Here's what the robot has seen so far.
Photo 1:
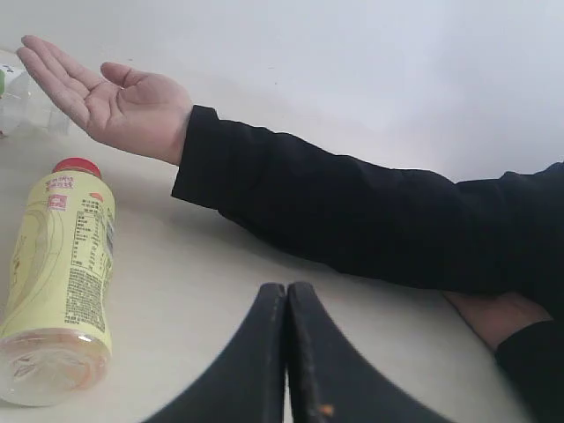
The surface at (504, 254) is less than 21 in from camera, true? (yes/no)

Yes.

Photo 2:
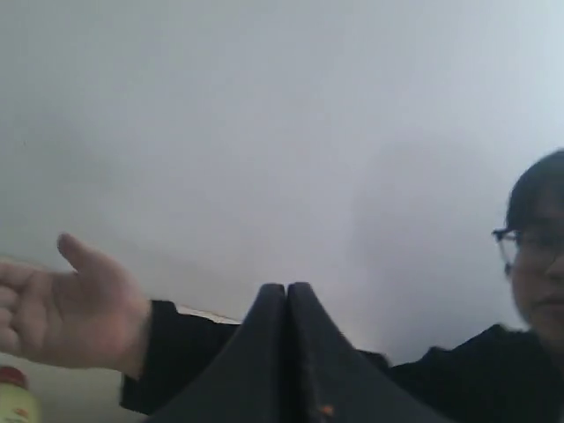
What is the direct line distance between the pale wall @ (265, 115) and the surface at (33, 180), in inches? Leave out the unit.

13.3

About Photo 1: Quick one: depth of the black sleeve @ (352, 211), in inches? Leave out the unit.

15.2

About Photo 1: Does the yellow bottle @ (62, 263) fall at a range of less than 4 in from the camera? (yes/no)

No.

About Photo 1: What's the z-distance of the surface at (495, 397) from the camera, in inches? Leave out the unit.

15.5

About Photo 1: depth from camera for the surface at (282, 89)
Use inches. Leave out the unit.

25.3

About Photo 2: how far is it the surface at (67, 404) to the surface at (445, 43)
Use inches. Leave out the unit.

26.1

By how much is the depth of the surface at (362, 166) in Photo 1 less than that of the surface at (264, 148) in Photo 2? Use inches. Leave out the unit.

9.8

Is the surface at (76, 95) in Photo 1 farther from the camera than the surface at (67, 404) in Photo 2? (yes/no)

No.

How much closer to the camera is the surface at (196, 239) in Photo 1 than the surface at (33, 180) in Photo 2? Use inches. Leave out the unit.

7.3

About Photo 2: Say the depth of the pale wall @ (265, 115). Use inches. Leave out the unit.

24.9

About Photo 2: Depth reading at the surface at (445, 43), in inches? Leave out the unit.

25.7

